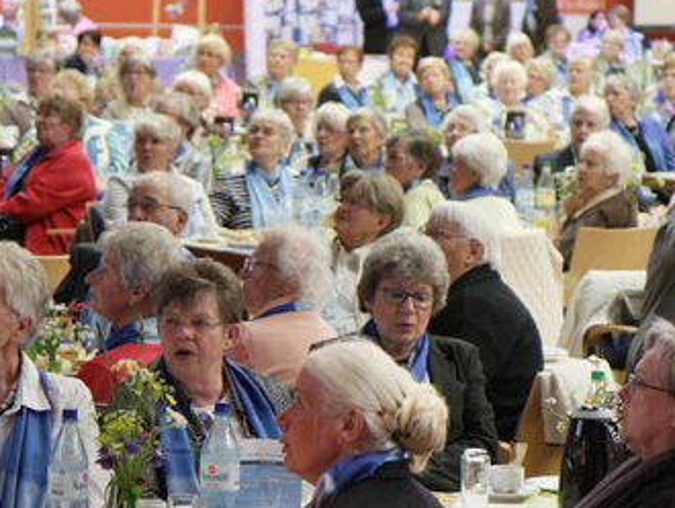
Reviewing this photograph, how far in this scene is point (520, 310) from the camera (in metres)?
5.58

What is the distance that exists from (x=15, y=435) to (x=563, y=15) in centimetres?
1826

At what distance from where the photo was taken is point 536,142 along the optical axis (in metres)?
11.7

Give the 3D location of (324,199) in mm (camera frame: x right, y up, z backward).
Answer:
(-60, 245, -8634)

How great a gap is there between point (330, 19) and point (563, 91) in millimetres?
4172

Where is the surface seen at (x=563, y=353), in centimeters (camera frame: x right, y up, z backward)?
(73, -32, -619)

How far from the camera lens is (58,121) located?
8.56m

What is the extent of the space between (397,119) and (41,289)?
9229mm

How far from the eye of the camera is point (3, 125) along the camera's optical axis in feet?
38.2

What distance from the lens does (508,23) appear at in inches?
755

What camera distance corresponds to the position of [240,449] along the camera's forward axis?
12.7ft

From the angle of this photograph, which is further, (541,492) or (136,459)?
(541,492)

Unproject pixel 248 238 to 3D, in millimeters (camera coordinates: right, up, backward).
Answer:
(-391, 67, -8390)

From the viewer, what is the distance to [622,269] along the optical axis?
7.96 meters

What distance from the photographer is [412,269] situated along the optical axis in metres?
4.84

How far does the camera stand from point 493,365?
553 centimetres

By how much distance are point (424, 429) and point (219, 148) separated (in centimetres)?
657

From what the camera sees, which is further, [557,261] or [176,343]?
[557,261]

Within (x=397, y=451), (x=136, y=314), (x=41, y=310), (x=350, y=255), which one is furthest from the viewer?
(x=350, y=255)

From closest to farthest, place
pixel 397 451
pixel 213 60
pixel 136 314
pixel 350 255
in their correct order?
1. pixel 397 451
2. pixel 136 314
3. pixel 350 255
4. pixel 213 60

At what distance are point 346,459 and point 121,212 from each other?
16.7ft

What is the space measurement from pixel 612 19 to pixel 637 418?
16.6m

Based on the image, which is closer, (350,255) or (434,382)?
(434,382)
